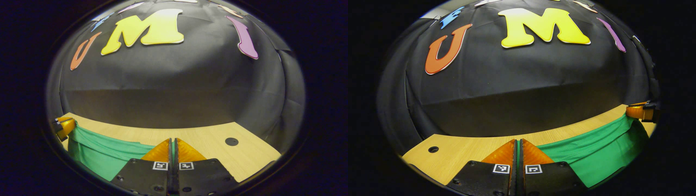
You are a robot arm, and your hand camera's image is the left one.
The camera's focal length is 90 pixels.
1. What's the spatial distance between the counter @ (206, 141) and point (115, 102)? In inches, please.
14.5 inches
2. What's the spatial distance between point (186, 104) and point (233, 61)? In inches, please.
10.0 inches
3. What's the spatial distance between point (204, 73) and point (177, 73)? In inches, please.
3.3 inches
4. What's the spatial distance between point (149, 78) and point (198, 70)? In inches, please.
5.9 inches
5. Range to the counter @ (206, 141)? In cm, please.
26.1 centimeters
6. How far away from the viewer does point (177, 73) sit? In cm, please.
24.4 centimeters
